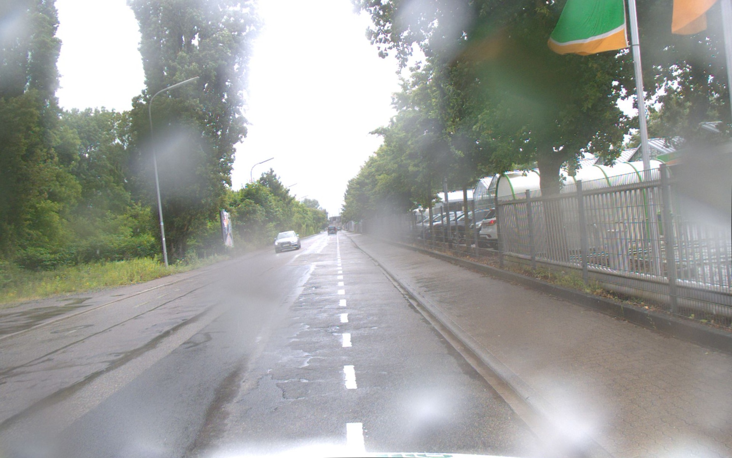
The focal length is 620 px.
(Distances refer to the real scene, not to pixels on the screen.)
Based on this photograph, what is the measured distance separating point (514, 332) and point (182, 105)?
4249 centimetres

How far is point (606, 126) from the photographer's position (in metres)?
11.9

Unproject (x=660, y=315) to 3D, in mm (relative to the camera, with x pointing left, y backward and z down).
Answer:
(-3268, -6982, 978)

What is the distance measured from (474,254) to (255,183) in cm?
5098

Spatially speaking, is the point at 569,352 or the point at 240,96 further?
the point at 240,96

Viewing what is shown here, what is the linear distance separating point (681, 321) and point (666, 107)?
30.9 feet

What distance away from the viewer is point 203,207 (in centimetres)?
4521

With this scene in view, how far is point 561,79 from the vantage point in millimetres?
12236

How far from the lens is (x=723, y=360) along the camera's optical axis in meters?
5.43

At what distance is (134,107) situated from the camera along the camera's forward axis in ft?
160

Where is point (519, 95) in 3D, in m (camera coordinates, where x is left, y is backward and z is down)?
(-2.79, -11.67, -2.35)

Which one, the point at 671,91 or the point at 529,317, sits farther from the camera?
the point at 671,91

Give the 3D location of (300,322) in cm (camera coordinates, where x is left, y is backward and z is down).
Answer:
(115, -1001, 150)

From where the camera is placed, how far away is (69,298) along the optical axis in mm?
23734

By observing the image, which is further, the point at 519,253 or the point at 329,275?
the point at 329,275

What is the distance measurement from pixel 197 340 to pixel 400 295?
5268mm

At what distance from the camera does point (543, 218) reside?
12130mm

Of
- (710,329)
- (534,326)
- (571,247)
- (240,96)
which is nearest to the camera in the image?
(710,329)

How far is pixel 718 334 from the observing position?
592cm

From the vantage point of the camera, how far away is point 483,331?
8350 millimetres

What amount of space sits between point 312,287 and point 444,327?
7.24 meters

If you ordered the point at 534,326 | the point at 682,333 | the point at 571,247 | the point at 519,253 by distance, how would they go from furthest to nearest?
1. the point at 519,253
2. the point at 571,247
3. the point at 534,326
4. the point at 682,333

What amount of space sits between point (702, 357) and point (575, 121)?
642 cm
